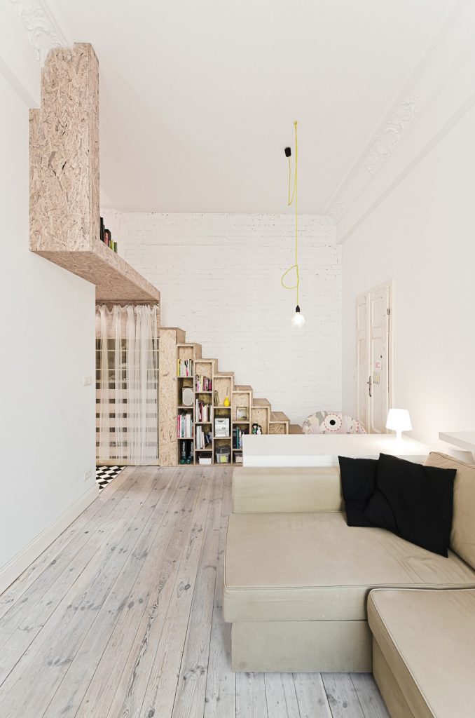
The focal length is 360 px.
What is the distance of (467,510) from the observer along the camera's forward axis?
1.65 m

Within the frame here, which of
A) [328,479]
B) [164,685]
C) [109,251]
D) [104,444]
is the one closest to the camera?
[164,685]

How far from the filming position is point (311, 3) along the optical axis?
2016 mm

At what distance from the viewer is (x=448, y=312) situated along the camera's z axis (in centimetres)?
243

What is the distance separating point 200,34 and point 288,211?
2.84m

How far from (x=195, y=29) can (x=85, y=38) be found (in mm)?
736

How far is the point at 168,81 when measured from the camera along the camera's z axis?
259 centimetres

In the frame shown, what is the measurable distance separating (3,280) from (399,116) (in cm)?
315

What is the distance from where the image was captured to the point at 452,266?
2.37 metres

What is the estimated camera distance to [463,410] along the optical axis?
7.45 feet

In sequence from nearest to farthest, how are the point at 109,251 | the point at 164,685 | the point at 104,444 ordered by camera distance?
the point at 164,685 < the point at 109,251 < the point at 104,444

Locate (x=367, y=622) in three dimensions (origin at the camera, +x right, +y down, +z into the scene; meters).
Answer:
(0.54, 1.09, 1.47)

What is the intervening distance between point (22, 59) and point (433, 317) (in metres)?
3.15

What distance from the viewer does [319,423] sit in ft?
13.4

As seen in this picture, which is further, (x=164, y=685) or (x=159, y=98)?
(x=159, y=98)

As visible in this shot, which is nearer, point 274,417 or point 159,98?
point 159,98

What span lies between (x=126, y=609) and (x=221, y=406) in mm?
2731

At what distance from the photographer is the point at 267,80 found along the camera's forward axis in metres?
2.58

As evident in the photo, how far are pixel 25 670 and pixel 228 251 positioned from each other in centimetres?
450

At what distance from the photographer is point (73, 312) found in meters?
3.08

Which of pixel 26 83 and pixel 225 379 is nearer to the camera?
pixel 26 83

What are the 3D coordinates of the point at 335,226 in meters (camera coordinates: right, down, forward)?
(1.38, -1.85, 4.99)

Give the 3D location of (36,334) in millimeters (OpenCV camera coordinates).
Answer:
(-1398, -168, 2488)
